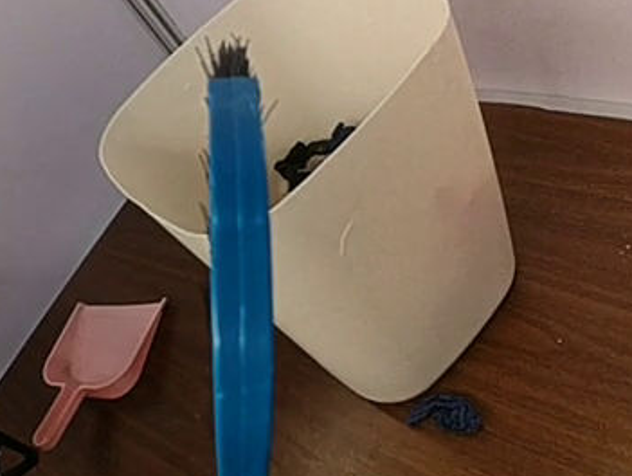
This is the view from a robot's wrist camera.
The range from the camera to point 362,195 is 12.1 inches.
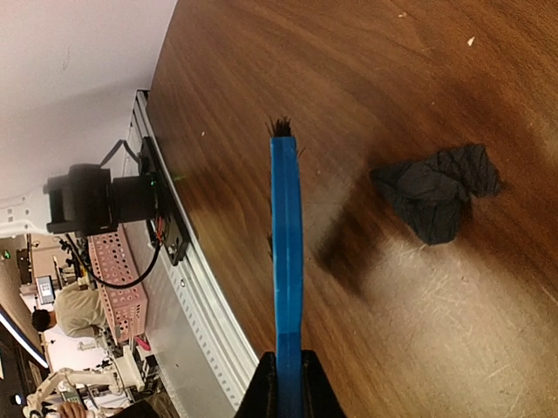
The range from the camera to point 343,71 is 6.1 inches.
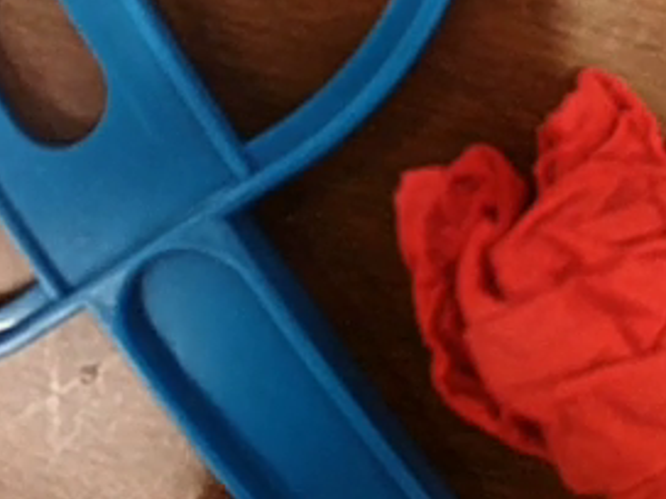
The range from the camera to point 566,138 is 2.8 inches.
